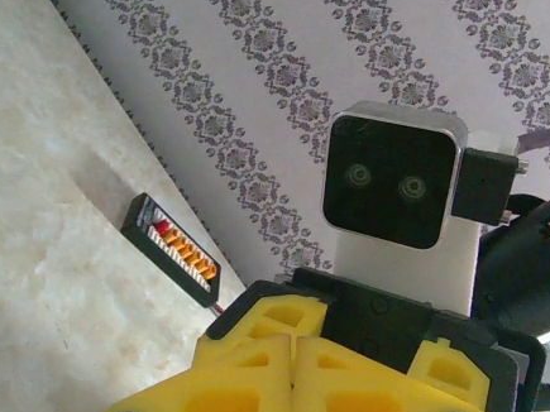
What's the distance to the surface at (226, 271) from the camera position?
Approx. 69.5 cm
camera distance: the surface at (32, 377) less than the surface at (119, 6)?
Yes
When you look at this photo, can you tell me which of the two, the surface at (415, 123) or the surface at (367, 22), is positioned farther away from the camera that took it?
The surface at (367, 22)
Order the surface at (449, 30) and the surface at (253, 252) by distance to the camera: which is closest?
The surface at (449, 30)
